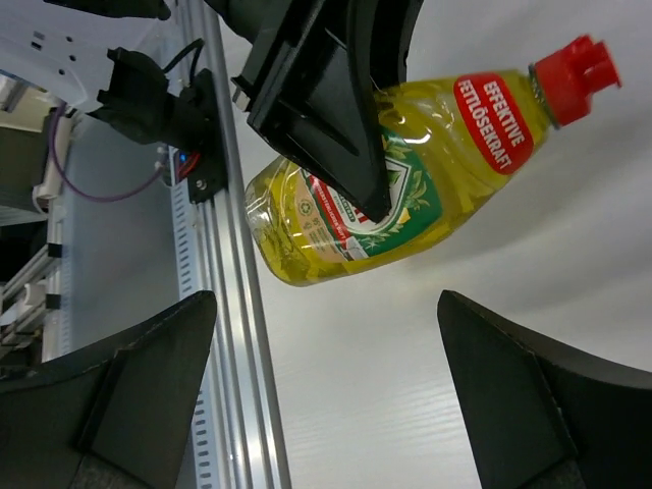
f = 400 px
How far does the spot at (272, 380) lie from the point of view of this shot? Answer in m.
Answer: 0.408 m
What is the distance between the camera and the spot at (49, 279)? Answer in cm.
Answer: 81.1 cm
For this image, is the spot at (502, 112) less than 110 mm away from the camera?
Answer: no
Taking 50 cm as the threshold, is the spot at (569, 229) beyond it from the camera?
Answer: no
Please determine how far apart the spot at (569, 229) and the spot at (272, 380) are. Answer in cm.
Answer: 30.1 cm
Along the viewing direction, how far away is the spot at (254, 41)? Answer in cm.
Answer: 21.5 cm
